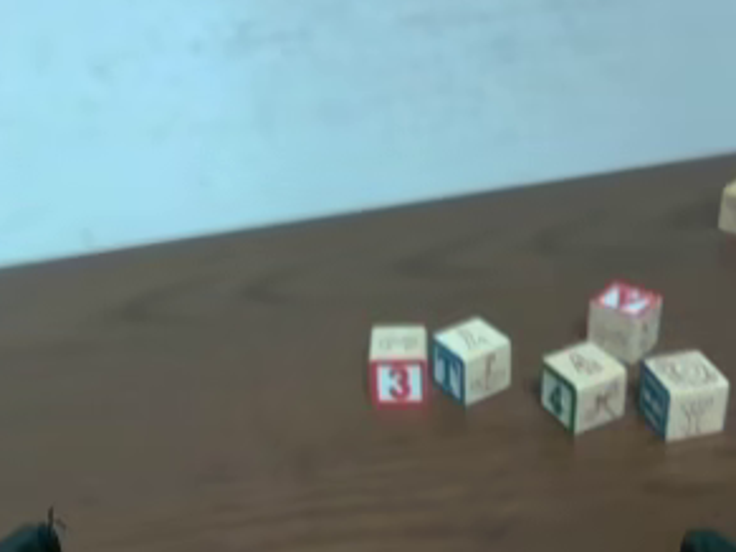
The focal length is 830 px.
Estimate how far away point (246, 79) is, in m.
0.597
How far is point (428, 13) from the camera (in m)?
0.603
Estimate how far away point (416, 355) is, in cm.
42.8
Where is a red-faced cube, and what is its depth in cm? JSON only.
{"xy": [398, 353], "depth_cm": 43.1}
